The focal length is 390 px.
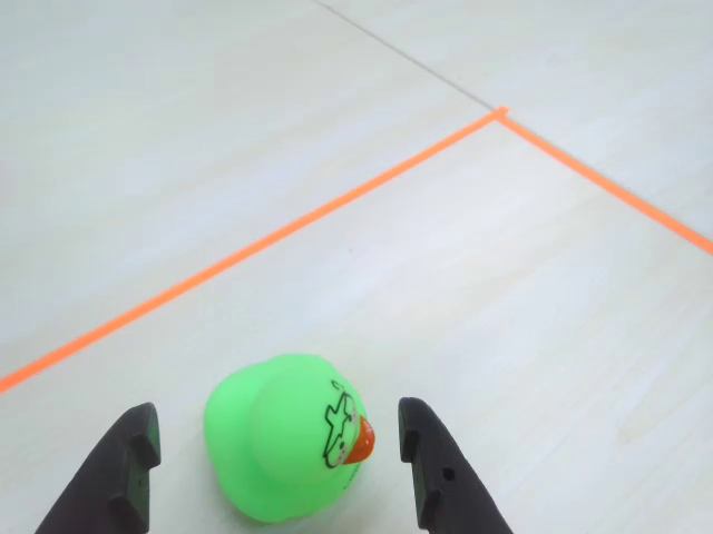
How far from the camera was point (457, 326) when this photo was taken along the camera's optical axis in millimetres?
204

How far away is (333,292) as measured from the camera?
0.729 ft

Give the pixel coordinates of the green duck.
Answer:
[287, 434]

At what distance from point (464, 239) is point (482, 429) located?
0.389ft

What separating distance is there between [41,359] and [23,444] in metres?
0.044

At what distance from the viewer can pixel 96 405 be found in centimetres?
18.5

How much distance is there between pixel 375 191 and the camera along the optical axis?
0.265m

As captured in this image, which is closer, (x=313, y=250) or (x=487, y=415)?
(x=487, y=415)

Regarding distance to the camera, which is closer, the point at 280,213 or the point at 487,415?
the point at 487,415

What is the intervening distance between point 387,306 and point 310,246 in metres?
0.063

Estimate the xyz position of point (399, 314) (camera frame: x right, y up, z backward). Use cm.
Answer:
(4.1, -1.2, -21.1)

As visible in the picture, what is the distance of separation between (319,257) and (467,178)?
122 mm

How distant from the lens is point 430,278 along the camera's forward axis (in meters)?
0.224

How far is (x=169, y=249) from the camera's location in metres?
0.242

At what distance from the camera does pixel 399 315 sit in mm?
211

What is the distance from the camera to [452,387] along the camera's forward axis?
0.600 feet

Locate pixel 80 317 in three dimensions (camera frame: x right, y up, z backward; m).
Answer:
(-0.136, -0.014, -0.215)
